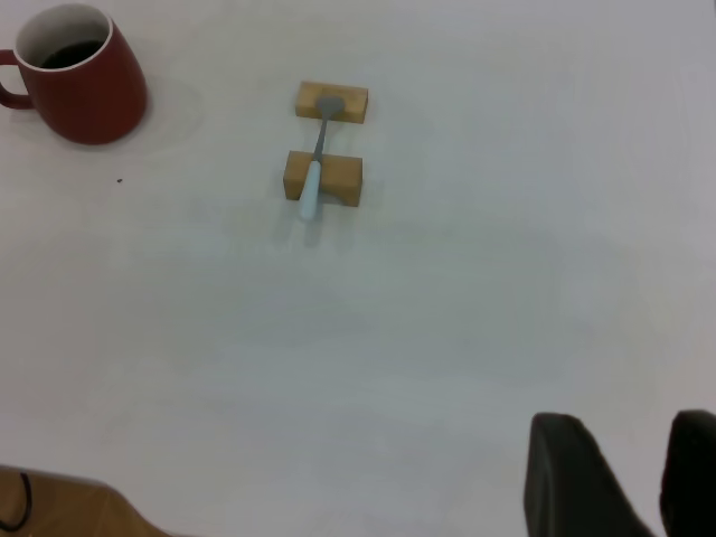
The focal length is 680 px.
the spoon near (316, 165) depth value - 0.527 m
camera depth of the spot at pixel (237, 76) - 0.632 m
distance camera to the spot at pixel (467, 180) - 0.574 m
